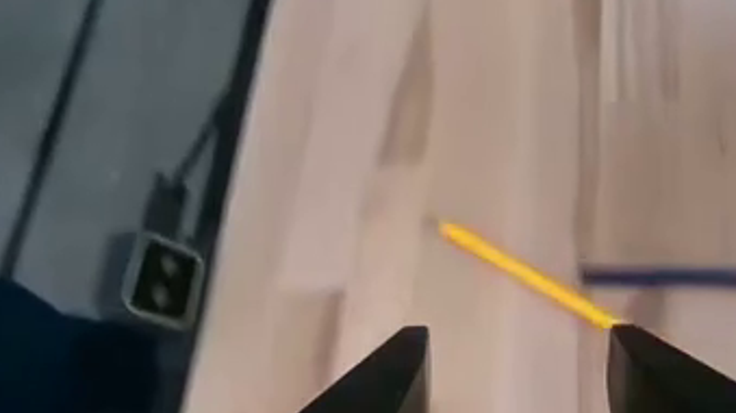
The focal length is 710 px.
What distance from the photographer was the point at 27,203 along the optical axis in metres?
2.12

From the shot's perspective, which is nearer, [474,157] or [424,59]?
[474,157]

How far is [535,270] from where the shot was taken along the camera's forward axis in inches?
12.83

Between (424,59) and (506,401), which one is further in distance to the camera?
(424,59)

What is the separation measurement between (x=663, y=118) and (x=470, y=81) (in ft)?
0.36

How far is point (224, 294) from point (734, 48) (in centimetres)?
30.2

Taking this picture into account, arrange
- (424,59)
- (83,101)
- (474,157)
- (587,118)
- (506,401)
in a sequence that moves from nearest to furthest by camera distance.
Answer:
(506,401) → (587,118) → (474,157) → (424,59) → (83,101)

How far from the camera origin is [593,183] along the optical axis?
1.079 ft

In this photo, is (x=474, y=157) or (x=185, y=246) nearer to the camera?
(x=474, y=157)

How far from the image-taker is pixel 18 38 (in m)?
2.52

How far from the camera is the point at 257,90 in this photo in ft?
1.56

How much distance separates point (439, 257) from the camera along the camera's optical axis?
0.36m

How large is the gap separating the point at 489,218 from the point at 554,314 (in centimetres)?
6.2

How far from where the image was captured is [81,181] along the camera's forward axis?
79.94 inches

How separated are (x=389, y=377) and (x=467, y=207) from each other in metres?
0.28

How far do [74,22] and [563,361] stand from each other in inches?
94.24

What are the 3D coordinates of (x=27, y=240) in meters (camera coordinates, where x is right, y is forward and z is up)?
(-0.918, 2.049, -0.094)

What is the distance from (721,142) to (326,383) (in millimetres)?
224

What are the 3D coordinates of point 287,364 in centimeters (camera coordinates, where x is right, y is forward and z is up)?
(-4.1, 37.7, -8.3)

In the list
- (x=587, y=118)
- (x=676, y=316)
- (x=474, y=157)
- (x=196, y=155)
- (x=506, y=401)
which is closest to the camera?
(x=676, y=316)

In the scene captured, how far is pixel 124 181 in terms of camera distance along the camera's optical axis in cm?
193.6

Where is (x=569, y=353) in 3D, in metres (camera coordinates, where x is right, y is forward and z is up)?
(0.090, 0.303, -0.065)

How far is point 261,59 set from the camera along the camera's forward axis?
48.5 centimetres
